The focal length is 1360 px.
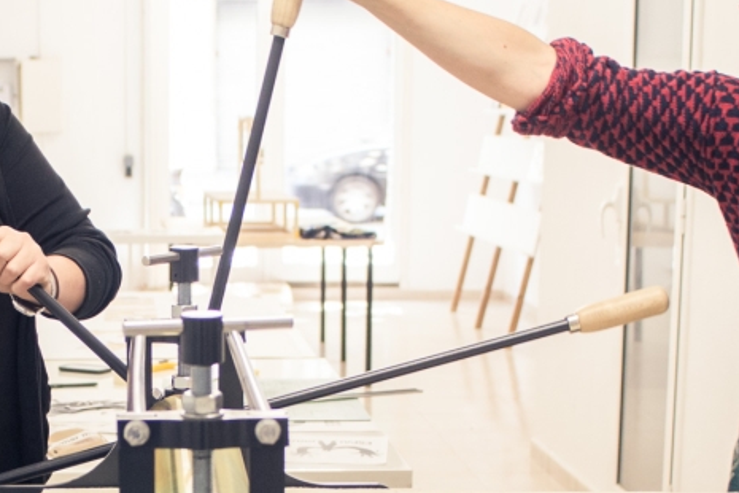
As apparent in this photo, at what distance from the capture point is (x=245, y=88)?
9.13m

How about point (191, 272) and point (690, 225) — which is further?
point (690, 225)

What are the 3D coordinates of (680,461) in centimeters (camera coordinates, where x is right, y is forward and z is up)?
(86, 373, -60)

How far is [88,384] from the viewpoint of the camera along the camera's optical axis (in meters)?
2.90

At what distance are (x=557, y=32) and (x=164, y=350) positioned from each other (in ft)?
7.05

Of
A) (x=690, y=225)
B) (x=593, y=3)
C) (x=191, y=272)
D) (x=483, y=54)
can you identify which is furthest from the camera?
(x=593, y=3)

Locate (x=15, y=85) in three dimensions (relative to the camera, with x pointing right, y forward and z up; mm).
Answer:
(-2286, 8834, 1038)

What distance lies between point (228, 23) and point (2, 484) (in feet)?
25.3

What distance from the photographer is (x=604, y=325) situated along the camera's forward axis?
1213 mm

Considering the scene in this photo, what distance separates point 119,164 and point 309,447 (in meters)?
6.82

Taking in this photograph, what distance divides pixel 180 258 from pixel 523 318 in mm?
7256

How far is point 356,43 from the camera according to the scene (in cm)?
919

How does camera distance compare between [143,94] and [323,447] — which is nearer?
[323,447]

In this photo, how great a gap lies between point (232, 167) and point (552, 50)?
779 cm

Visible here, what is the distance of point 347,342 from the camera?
23.9 ft

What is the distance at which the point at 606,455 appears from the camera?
4.34 metres

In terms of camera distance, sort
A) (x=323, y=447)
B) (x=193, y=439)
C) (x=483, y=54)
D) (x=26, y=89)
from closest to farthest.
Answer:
(x=193, y=439), (x=483, y=54), (x=323, y=447), (x=26, y=89)

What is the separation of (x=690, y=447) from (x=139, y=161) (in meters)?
5.87

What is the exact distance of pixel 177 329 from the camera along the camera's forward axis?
105cm

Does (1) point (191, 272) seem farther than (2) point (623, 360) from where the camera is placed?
No

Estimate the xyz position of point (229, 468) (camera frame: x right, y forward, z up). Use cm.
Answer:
(-11, 109, -18)

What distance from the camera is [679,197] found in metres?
3.72

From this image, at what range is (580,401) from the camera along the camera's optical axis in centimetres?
461
